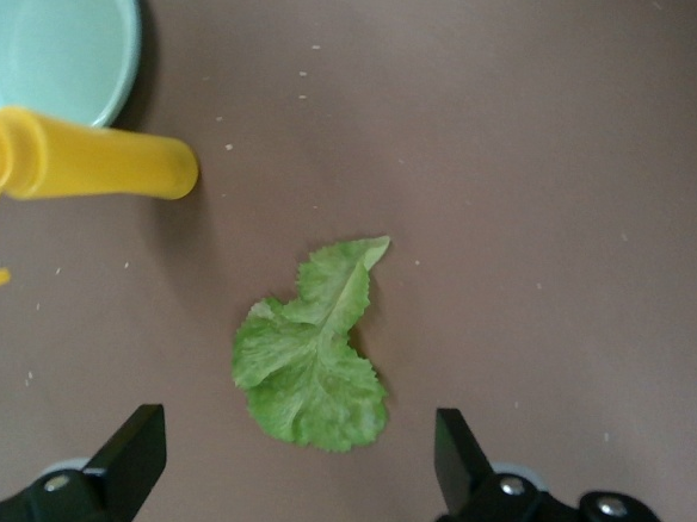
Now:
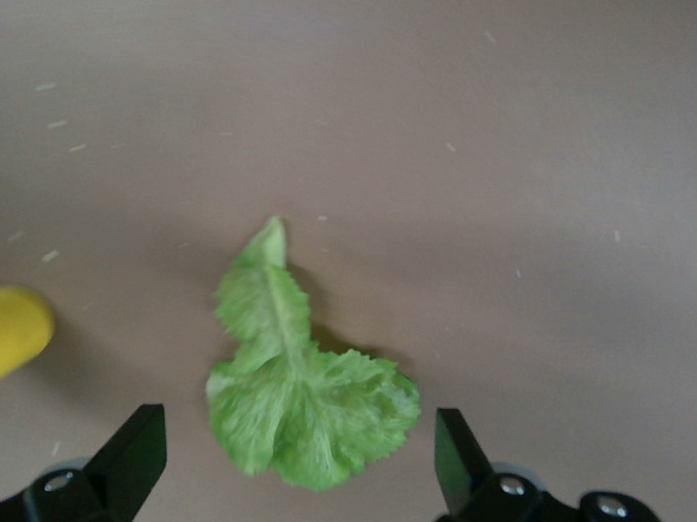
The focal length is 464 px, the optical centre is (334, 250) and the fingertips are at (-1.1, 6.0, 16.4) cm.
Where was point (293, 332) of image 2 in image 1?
[339, 318]
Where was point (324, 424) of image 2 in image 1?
[306, 394]
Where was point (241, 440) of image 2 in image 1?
[248, 358]
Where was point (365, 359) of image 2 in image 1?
[372, 374]
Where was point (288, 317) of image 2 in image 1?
[343, 306]
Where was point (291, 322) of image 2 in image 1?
[344, 311]
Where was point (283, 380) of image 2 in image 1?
[304, 343]
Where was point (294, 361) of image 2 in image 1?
[323, 337]
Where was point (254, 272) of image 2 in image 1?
[345, 260]
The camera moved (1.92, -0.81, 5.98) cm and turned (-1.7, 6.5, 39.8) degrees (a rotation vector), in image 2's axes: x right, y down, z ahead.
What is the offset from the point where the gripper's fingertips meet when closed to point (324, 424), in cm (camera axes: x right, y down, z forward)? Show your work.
In image 1: (306, 394)
Lens distortion: small
Corrected for the turn = (306, 394) rotated by (1.7, -6.5, -39.8) degrees = (351, 382)
Parallax in y = 382 − 424 = -42 px
Pixels from centre = 382 − 250 = 132 px
Depth = (focal length × move down − pixels from centre × move ahead) / parallax = (464 × (-0.81) − 132 × 5.98) / (-42) = (-375.84 − 789.36) / (-42) = -1165.2 / (-42) = 27.7 cm
Right of the camera ≈ -0.7 cm
Down from the camera ≈ 10.5 cm
Offset = (right, down, depth) − fingertips = (-0.7, 10.5, 27.7) − (-1.1, 6.0, 16.4) = (0.4, 4.5, 11.3) cm
Between the fingers? no
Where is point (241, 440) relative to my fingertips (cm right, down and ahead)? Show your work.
In image 1: (248, 358)
Lens distortion: small
Corrected for the turn = (248, 358) rotated by (1.7, -6.5, -39.8) degrees = (284, 394)
Parallax in y = 394 − 440 = -46 px
Pixels from centre = 394 − 250 = 144 px
Depth = (focal length × move down − pixels from centre × move ahead) / parallax = (464 × (-0.81) − 144 × 5.98) / (-46) = (-375.84 − 861.12) / (-46) = -1236.96 / (-46) = 26.9 cm
Right of the camera ≈ -5.5 cm
Down from the camera ≈ 11.2 cm
Offset = (right, down, depth) − fingertips = (-5.5, 11.2, 26.9) − (-1.1, 6.0, 16.4) = (-4.4, 5.2, 10.5) cm
Between the fingers? no
